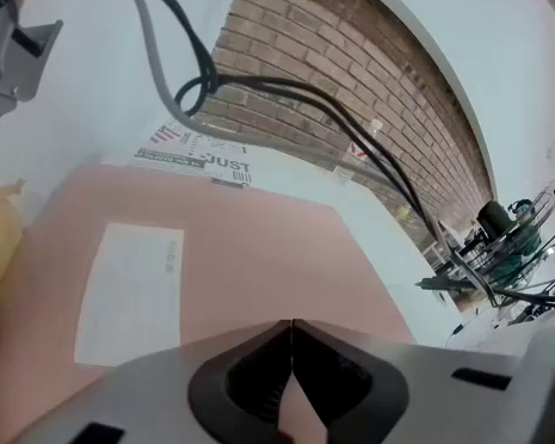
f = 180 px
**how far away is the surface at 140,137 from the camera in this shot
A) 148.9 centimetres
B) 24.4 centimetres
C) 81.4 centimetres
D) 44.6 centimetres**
B) 24.4 centimetres

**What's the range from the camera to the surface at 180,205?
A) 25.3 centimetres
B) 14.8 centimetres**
B) 14.8 centimetres

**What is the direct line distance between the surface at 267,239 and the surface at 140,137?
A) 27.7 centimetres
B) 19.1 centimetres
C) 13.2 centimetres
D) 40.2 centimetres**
A) 27.7 centimetres

